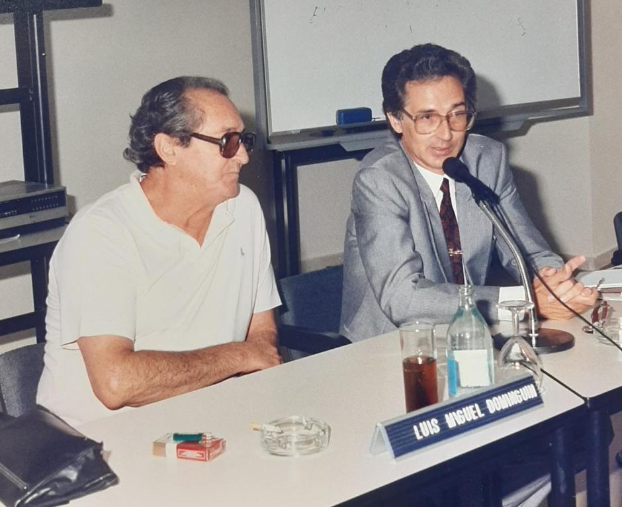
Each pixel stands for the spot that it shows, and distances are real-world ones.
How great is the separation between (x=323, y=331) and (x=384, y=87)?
2.25 feet

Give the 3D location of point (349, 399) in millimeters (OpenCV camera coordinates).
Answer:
(70, 267, 1767)

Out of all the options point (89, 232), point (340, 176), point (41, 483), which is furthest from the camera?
point (340, 176)

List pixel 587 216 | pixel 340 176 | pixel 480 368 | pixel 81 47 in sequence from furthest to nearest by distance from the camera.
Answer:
pixel 587 216 → pixel 340 176 → pixel 81 47 → pixel 480 368

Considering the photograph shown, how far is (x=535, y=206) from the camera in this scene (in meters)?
5.26

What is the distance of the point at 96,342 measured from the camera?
2.03 meters

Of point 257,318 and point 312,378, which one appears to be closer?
point 312,378

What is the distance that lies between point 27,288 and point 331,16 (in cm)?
152

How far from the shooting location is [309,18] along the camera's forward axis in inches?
141

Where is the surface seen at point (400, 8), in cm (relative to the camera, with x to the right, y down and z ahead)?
(36, -98, 388)

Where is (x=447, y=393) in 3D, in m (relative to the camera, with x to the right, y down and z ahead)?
(0.25, 0.25, 1.74)

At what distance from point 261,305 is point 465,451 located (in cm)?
101

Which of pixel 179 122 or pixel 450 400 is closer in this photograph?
pixel 450 400

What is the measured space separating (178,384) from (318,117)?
5.89 ft

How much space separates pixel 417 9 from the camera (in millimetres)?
3930

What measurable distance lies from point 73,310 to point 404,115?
1.00 meters

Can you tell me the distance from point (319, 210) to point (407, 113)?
6.19ft

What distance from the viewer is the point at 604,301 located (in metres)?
2.24

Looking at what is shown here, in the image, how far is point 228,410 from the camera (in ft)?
5.67

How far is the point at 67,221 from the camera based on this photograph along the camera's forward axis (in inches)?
120

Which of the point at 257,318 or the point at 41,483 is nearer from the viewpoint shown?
the point at 41,483

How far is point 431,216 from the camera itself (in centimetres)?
249

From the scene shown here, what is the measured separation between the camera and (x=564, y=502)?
1782mm
